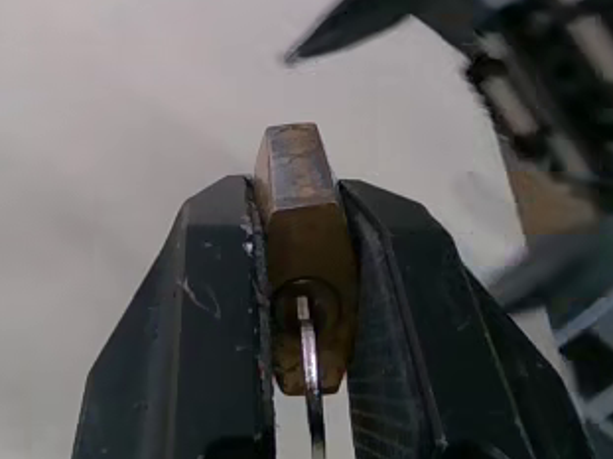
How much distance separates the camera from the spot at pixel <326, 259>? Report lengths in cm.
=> 8.7 centimeters
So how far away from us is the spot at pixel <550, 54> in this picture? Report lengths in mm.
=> 210 millimeters
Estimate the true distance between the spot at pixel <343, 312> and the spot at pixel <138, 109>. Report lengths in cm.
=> 19.8 centimeters
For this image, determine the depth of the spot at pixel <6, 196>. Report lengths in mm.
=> 201 millimeters
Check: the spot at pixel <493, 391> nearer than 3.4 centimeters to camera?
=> Nope
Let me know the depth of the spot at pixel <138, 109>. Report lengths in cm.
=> 26.9 centimeters
